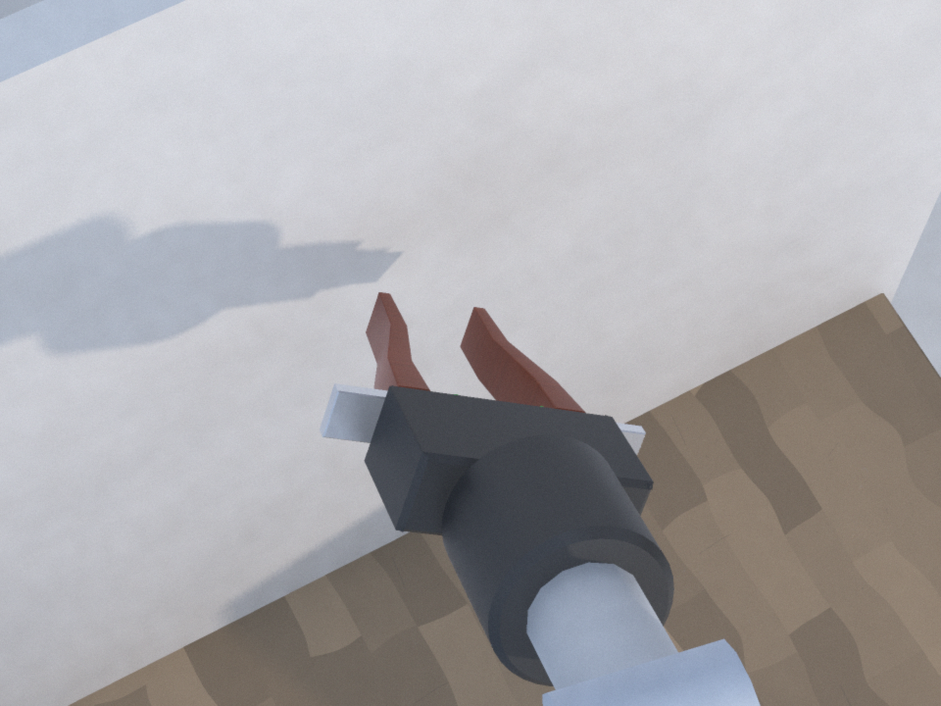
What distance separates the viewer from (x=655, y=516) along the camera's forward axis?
129.7 cm

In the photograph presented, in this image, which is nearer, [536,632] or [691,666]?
[691,666]

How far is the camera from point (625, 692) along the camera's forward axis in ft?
2.331

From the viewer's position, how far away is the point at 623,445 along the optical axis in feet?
2.838

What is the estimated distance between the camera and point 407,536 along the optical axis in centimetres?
128.8

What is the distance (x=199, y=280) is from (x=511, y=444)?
0.512 feet

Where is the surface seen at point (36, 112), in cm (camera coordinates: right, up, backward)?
(-13.4, 7.4, -74.3)

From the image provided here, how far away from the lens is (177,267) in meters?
0.883

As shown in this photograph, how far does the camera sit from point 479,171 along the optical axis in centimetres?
94.5

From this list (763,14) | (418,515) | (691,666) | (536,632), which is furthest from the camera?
(763,14)

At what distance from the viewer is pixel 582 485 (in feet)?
2.598

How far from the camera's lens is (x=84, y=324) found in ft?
2.898

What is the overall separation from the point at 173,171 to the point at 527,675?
208 mm

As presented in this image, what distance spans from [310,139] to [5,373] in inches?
5.71

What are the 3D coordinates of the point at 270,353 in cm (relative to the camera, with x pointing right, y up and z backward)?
(-8.3, 0.0, -99.2)

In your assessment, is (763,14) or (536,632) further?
(763,14)

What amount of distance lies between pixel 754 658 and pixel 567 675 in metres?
0.539

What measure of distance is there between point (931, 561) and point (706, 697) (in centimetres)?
61.2

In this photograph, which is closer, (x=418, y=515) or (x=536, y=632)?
(x=536, y=632)

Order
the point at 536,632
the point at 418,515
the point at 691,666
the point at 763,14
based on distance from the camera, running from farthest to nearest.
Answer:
the point at 763,14 > the point at 418,515 > the point at 536,632 > the point at 691,666

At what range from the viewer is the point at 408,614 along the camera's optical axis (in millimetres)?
1271

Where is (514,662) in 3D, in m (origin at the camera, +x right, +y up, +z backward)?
(0.014, -0.101, -0.786)

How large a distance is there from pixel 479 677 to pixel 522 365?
0.383m
